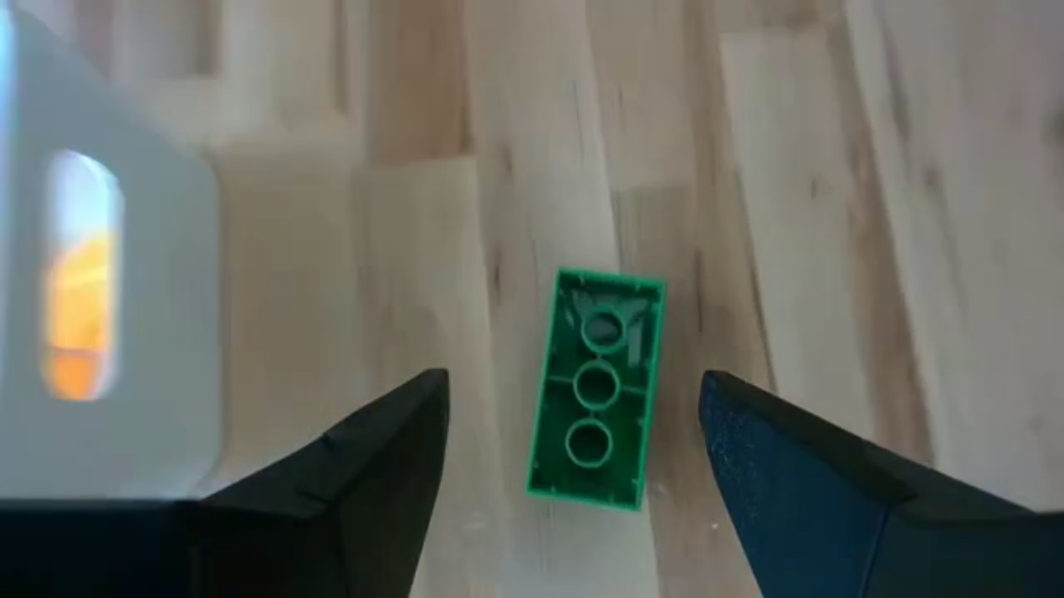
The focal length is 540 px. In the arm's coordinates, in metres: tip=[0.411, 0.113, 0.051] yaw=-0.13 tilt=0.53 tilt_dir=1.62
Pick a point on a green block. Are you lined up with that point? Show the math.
Green block: at (607, 309)
Spot straight below the gripper: (588, 397)
Gap right in the image ≈ 0.006 m
Gap up in the image ≈ 0.025 m
Image right, in the arm's axes = (cos(yaw), sin(yaw)) = (cos(-0.13), sin(-0.13)) = (0.992, -0.130)
Image up, in the arm's axes = (-sin(yaw), cos(yaw)) = (0.130, 0.992)
Move = gap right × image right + gap up × image up = 0.006 × (0.992, -0.130) + 0.025 × (0.130, 0.992) = (0.009, 0.024) m
Target = tip + move = (0.411, 0.113) + (0.009, 0.024) = (0.420, 0.137) m
Distance to move = √(0.009² + 0.024²) = 0.026 m
Lined up (within 0.02 m)? 0.026 ≥ 0.02, so no
